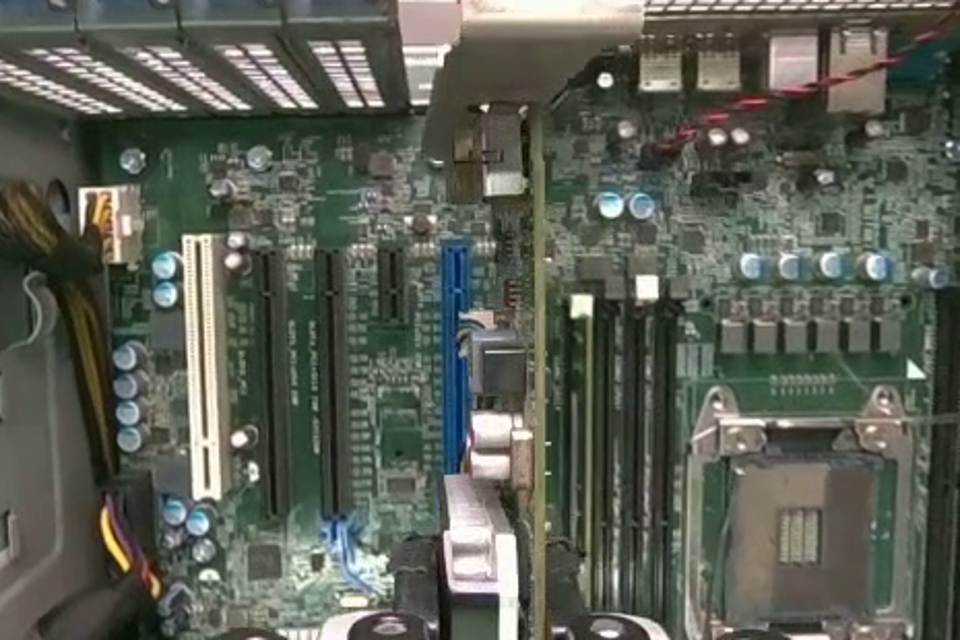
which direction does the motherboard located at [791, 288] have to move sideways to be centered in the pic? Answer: left
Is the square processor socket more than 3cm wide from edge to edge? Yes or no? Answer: yes
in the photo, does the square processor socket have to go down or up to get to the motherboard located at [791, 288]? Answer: up
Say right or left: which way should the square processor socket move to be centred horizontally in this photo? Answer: left
